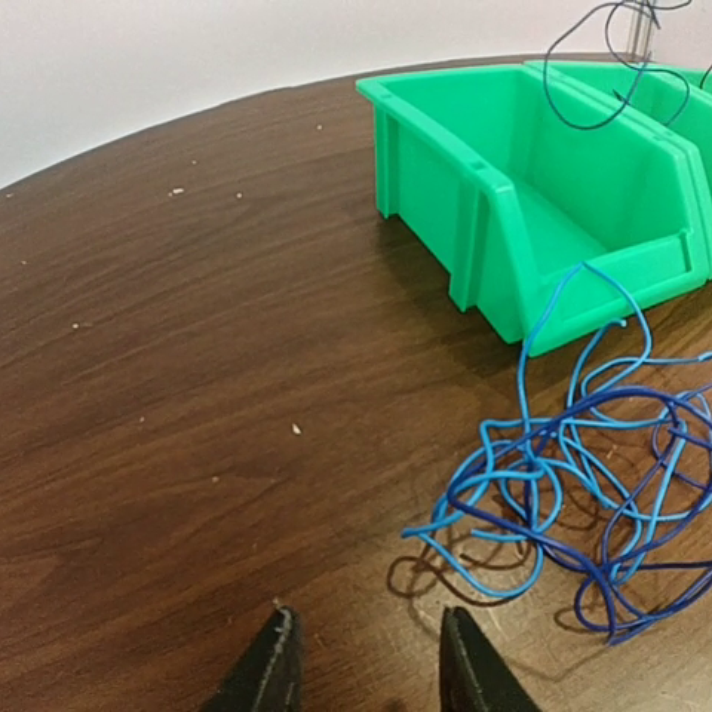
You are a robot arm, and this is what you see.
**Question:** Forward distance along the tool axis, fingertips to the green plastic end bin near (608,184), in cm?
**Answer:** About 20.7 centimeters, forward only.

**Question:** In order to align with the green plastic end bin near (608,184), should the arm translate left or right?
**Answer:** The green plastic end bin near (608,184)? right.

